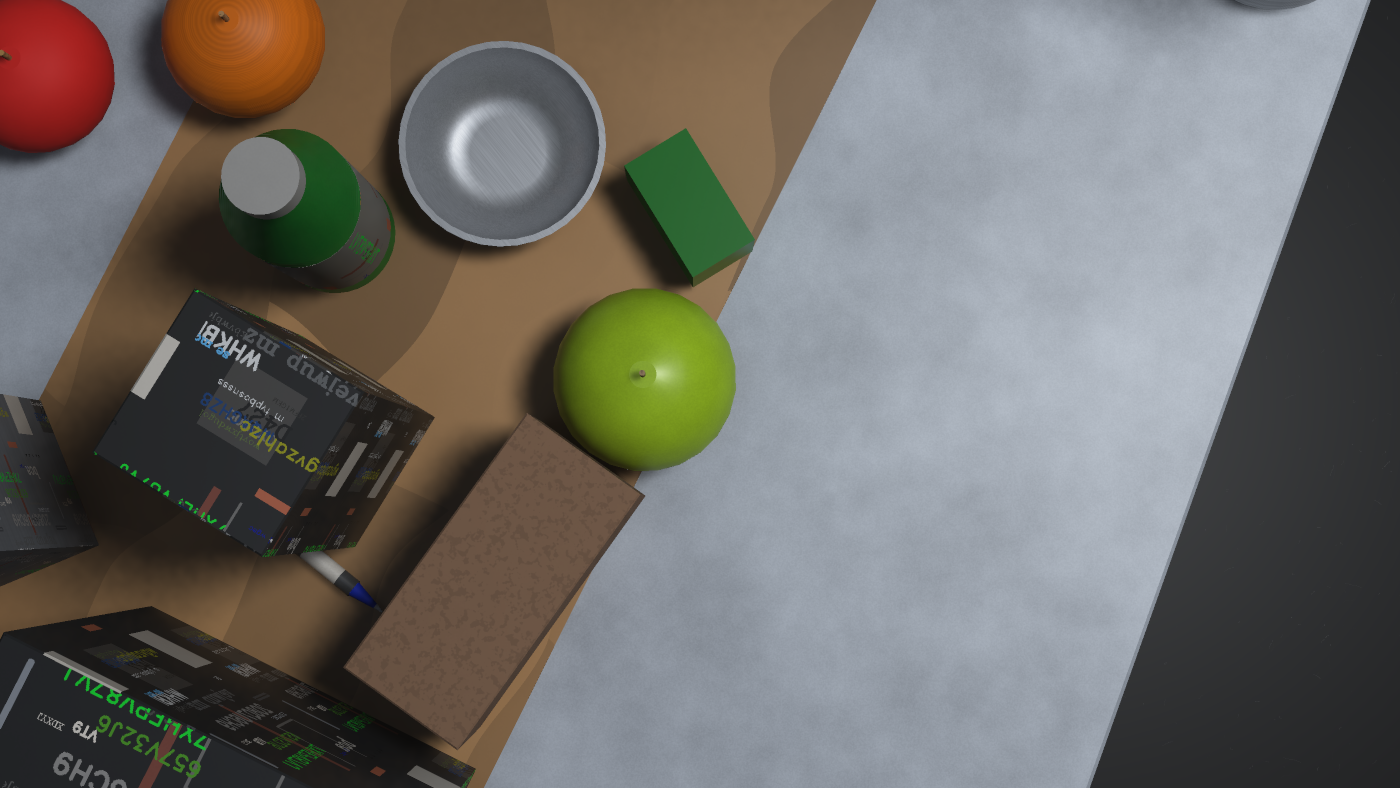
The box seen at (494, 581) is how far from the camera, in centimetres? ~84.7 cm
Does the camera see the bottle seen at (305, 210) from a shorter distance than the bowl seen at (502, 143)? yep
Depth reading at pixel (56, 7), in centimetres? ~90.2 cm
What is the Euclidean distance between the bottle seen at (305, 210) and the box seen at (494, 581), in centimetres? ~17.1 cm
